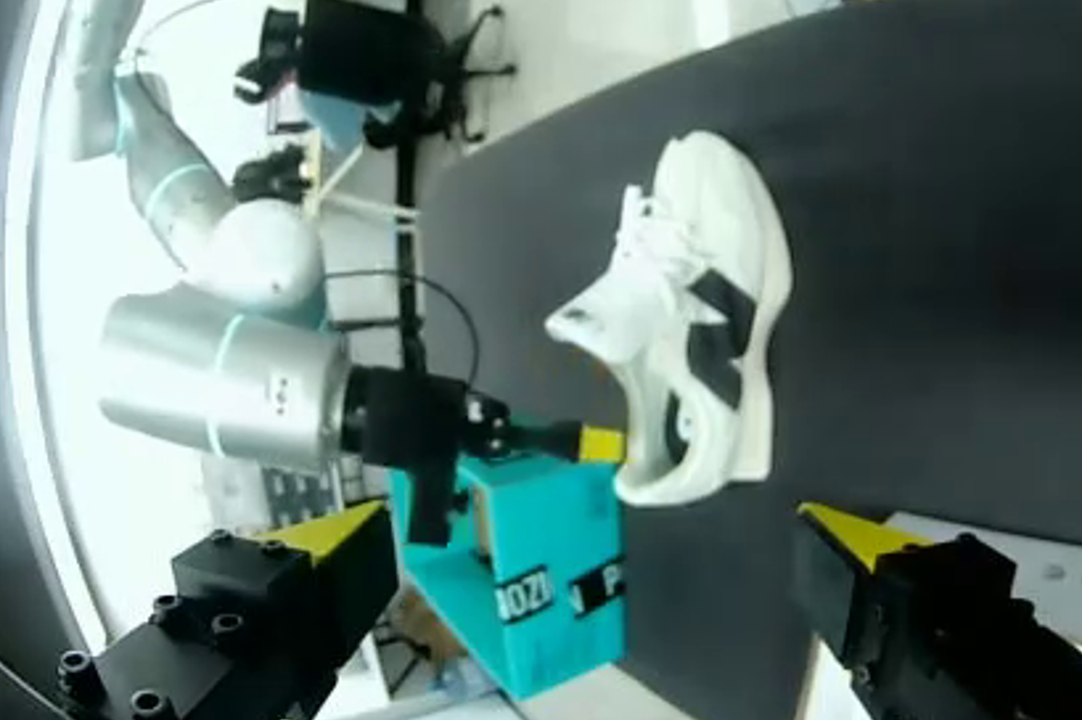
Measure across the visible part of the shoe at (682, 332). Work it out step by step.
Physical size ≈ 24.6 cm
Edges: (633, 185), (732, 482)
Apparent size = sqrt((732 - 633)^2 + (482 - 185)^2) = 313 px
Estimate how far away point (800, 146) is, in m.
0.393
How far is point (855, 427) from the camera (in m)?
0.368
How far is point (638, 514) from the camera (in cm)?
57.3
